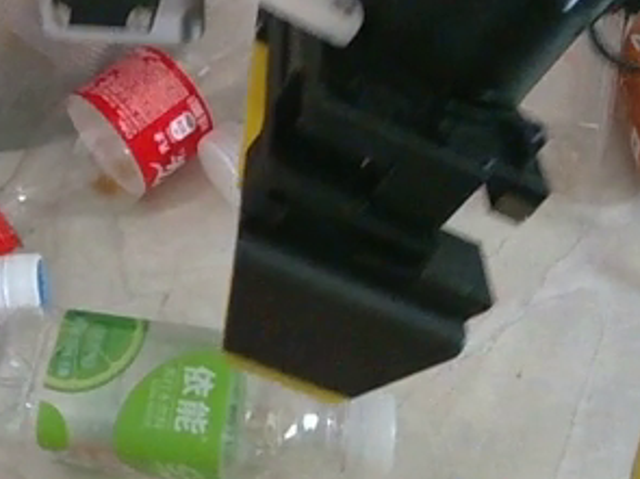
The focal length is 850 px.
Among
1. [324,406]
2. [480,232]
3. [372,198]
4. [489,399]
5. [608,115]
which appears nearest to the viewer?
[372,198]

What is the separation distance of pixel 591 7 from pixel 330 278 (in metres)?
0.081

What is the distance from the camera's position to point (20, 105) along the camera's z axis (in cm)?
41.3

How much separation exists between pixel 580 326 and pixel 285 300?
0.256 m

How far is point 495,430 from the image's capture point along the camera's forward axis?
39.1 centimetres

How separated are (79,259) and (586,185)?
0.851 ft

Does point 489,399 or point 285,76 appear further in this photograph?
point 489,399

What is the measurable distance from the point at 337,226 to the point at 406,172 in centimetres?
2.0

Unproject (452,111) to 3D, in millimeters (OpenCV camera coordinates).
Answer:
(29, -29, 196)

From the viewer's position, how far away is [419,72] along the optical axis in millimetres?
194

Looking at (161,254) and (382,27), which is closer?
(382,27)

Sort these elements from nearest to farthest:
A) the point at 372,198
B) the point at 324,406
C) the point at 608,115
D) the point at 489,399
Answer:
the point at 372,198, the point at 324,406, the point at 489,399, the point at 608,115

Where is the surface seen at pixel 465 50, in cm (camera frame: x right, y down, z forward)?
(3.2, -4.2, 19.0)

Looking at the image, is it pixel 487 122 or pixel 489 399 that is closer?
pixel 487 122

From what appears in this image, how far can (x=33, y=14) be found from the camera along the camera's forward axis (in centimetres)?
36.1

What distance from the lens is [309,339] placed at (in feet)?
0.671

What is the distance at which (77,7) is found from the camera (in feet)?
0.601

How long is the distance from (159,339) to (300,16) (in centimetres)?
19.0

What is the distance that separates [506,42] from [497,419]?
0.239m

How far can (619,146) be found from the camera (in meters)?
0.467

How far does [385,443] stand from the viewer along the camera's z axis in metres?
0.357

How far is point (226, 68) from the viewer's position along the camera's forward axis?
1.570 ft

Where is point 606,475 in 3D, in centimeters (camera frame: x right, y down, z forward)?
(11.7, 9.6, 38.5)
